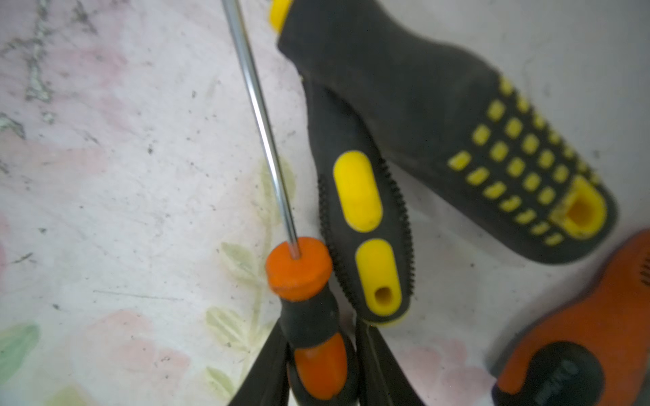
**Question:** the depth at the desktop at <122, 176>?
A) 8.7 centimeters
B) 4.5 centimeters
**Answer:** A

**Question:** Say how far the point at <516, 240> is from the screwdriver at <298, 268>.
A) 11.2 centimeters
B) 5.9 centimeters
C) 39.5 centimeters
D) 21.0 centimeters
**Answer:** B

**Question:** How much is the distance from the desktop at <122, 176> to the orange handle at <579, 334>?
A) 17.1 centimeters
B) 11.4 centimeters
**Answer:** A

